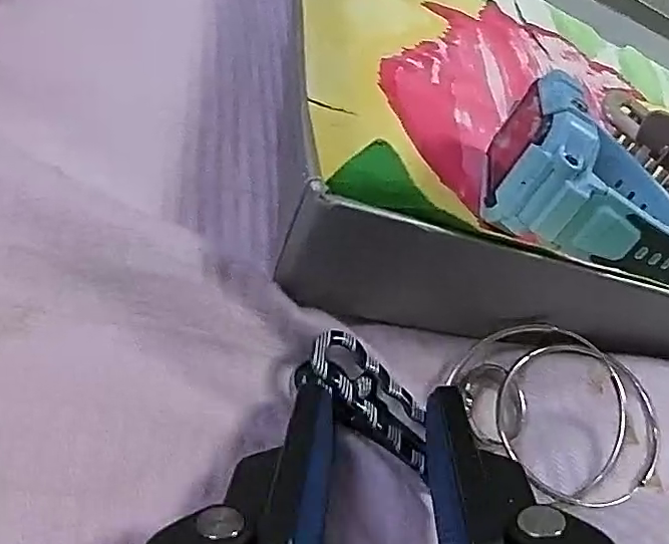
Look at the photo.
Query: i need the depth for the surface at (193, 15)
A rough figure will do. Tell me briefly.
Result: Somewhere near 20 cm.
Query: i need the depth for the surface at (512, 454)
A rough figure will do. Answer in a sentence.
Result: I'd estimate 13 cm.
Query: which one closer to camera, the surface at (273, 524) or the surface at (598, 458)? Answer in a sentence.
Result: The surface at (273, 524) is the nearer one.
Query: Could you work out the distance between the surface at (598, 458) and the surface at (517, 142)? A rough figure will do. Tell me briefly.
Result: approx 9 cm
Query: Distance, the surface at (19, 60) to the surface at (241, 456)? A rough figure will do. Tell me briefly.
Result: About 14 cm.
Query: Say the depth of the surface at (241, 456). A rough figure will do. Tell me briefly.
Result: Estimated at 10 cm.
Query: How far is the surface at (19, 60) from me, looking through this camera? A rough figure will do. Tell me briefly.
Result: 16 cm.
Query: distance between the surface at (273, 524) and the surface at (512, 454)? A rough figure will do. Tell me briefly.
Result: 7 cm
